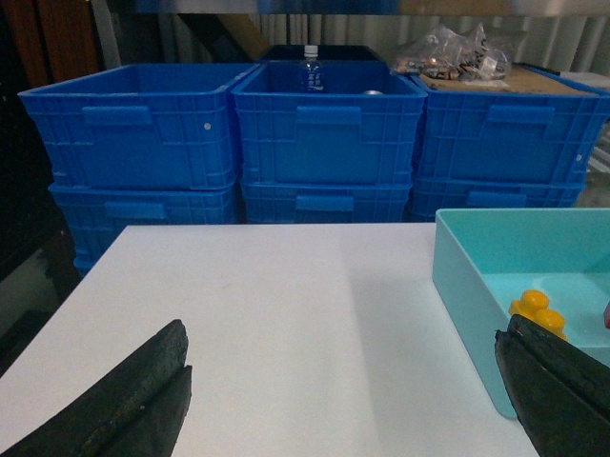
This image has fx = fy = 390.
Question: If you stretched a string from pixel (338, 235) straight to pixel (265, 221), how long would it be?
Answer: about 16.2 cm

Question: Which lies at the greater depth: pixel (265, 221) or pixel (449, 255)?
Answer: pixel (265, 221)

Question: Give me the range from the camera to pixel (338, 235).
Answer: about 62.9 cm

Question: Hey, which is nearer the camera, pixel (552, 148) or pixel (239, 290)?
Answer: pixel (239, 290)

Question: Checking: how far is pixel (156, 51) from my camera right now?
Answer: about 117.0 cm

Question: Find the distance between pixel (243, 284) and the camera.
Answer: about 51.9 cm

